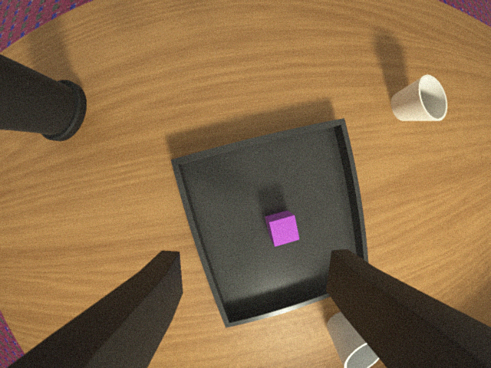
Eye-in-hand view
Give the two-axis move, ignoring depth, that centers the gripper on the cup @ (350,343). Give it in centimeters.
right by 14.3 cm; down by 18.9 cm
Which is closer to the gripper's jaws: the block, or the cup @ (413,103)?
the block
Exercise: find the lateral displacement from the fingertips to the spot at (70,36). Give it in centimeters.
left by 28.0 cm
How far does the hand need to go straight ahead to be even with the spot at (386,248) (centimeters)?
21.0 cm
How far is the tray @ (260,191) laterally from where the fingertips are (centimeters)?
right by 2.1 cm
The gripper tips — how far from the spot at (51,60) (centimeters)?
43.1 cm
